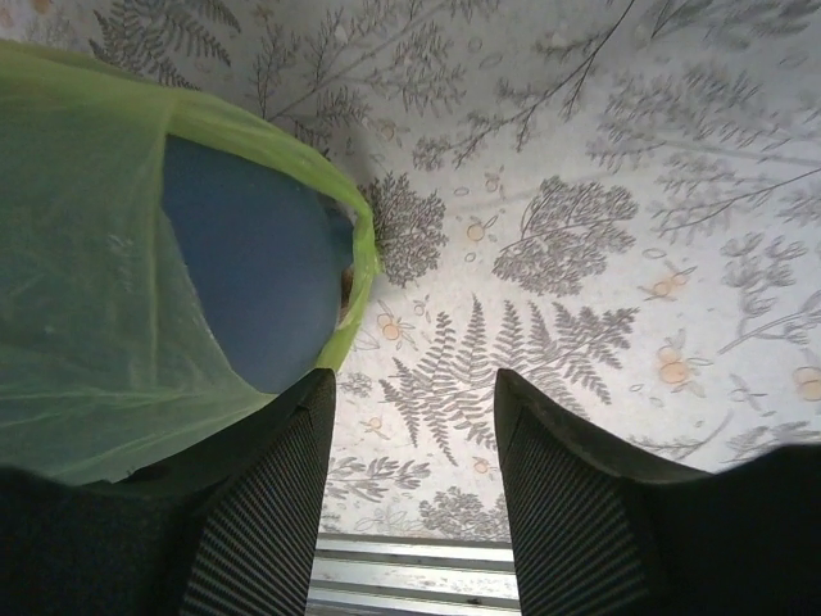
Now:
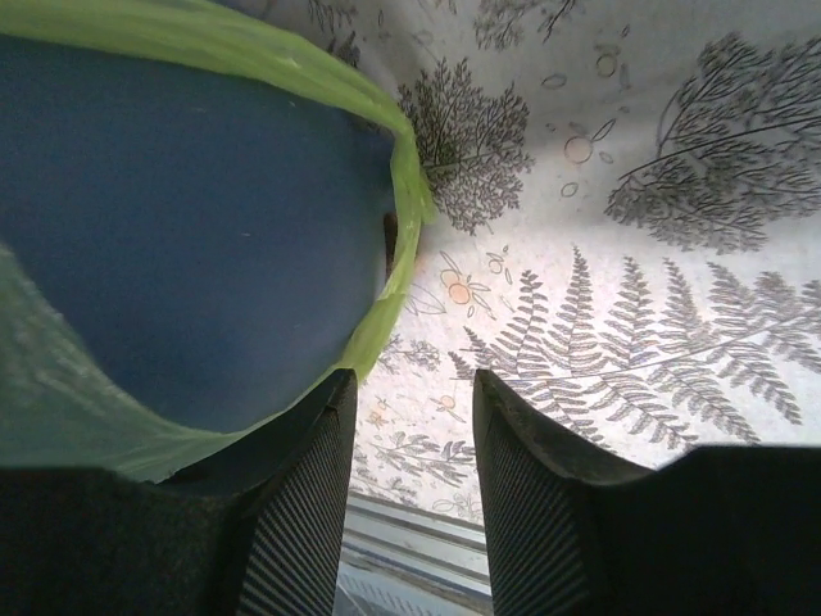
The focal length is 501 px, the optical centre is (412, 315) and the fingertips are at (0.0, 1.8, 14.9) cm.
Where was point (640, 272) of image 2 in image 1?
[514, 310]
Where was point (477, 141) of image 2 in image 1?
[411, 225]
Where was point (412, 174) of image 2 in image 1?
[369, 242]
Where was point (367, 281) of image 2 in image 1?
[331, 316]
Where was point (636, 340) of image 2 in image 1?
[514, 357]
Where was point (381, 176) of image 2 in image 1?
[342, 245]
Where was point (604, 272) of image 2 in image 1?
[492, 311]
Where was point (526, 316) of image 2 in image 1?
[440, 345]
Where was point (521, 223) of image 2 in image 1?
[438, 279]
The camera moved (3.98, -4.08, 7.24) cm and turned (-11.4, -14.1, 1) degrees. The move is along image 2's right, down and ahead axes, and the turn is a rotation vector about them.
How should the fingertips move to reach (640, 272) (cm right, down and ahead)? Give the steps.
Match in image 1: (514, 310)
Lens distortion: small
With the camera's turn undone = (514, 310) rotated by (11.4, 14.1, -1) degrees = (656, 200)
Shift in y = 200 - 272 = -72 px
Pixels from centre = 200 - 315 = -115 px
Depth = (focal length * move down - pixels from centre * move ahead) / shift = (501 * (-4.08) - (-115) * 7.24) / (-72) = (-2044.08 - (-832.6)) / (-72) = -1211.48 / (-72) = 16.8 cm
Right of the camera = (x - centre x) * depth / focal length = (640 - 412) * 16.8 / 501 = 7.6 cm
Down from the camera = (y - centre y) * depth / focal length = (272 - 315) * 16.8 / 501 = -1.4 cm
Offset = (right, down, depth) - fingertips = (7.6, -1.4, 16.8) - (0.0, 1.8, 14.9) = (7.6, -3.2, 1.9) cm
Between the fingers? no
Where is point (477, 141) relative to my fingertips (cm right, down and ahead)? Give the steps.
Match in image 1: (411, 225)
Lens distortion: small
With the camera's turn undone = (411, 225) rotated by (11.4, 14.1, -1) degrees = (538, 111)
Shift in x = 538 - 477 = 61 px
Pixels from centre = 538 - 412 = 126 px
Depth = (focal length * move right - pixels from centre * move ahead) / shift = (501 * 3.98 - 126 * 7.24) / 61 = (1993.98 - 912.24) / 61 = 1081.74 / 61 = 17.7 cm
Right of the camera = (x - centre x) * depth / focal length = (477 - 412) * 17.7 / 501 = 2.3 cm
Down from the camera = (y - centre y) * depth / focal length = (141 - 315) * 17.7 / 501 = -6.1 cm
Offset = (right, down, depth) - fingertips = (2.3, -6.1, 17.7) - (0.0, 1.8, 14.9) = (2.3, -7.9, 2.8) cm
Between the fingers? no
